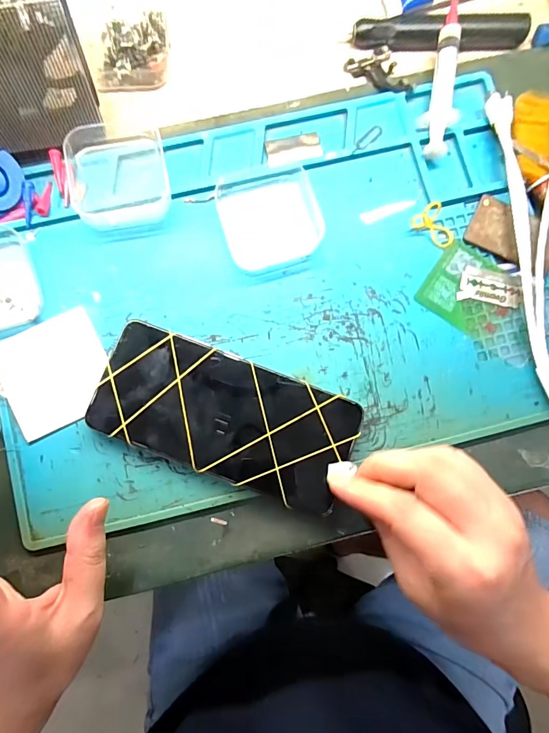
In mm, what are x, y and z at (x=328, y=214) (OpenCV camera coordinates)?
(34, -97, 303)

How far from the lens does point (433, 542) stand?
0.198m

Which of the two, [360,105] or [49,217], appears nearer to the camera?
[49,217]

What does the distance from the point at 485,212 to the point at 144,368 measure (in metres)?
0.254

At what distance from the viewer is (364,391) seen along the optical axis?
0.274 metres

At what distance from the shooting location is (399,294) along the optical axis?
29.6 cm

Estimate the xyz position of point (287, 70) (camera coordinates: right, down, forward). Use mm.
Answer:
(6, -209, 342)

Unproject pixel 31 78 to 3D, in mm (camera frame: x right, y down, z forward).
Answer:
(-144, -163, 260)

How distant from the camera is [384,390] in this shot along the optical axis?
0.276 meters

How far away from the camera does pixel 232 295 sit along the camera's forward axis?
285mm

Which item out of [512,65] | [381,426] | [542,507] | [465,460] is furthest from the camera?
[542,507]

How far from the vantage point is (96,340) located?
0.870 ft

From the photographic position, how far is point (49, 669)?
176 millimetres

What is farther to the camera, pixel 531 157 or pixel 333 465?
pixel 531 157

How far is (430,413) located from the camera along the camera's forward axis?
0.901 feet

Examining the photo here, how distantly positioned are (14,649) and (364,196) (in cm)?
33.3

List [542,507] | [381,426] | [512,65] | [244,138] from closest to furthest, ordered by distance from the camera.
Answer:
[381,426] < [244,138] < [512,65] < [542,507]

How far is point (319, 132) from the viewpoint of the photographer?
321 millimetres

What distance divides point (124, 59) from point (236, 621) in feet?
1.719

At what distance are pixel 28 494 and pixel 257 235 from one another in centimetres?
22.3

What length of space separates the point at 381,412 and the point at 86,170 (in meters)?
0.254

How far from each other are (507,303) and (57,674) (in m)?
0.351

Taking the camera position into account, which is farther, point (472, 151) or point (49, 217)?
point (472, 151)
